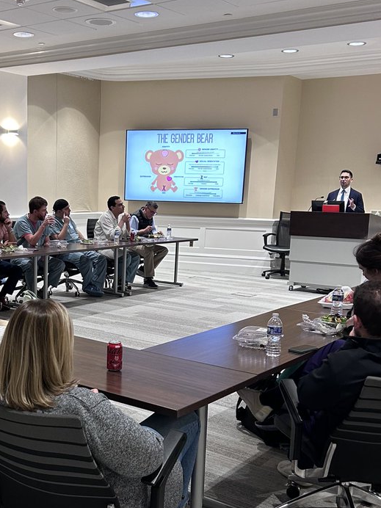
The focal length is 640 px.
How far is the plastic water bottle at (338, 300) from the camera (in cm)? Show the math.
Opposite edges: (337, 286), (337, 318)
Actual size: about 20.6 cm
Apparent size = 318 - 286 = 32 px
Depth = focal length * actual size / apparent size = 640 * 20.6 / 32 = 412.0 cm
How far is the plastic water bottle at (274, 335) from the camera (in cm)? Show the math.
Opposite edges: (275, 312), (272, 357)
Actual size: about 22.9 cm
Apparent size = sqrt((275 - 272)^2 + (357 - 312)^2) = 45 px
Depth = focal length * actual size / apparent size = 640 * 22.9 / 45 = 325.7 cm
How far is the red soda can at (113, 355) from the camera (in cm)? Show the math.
Opposite edges: (114, 341), (114, 372)
Actual size: about 13.3 cm
Apparent size = 372 - 341 = 31 px
Depth = focal length * actual size / apparent size = 640 * 13.3 / 31 = 274.6 cm
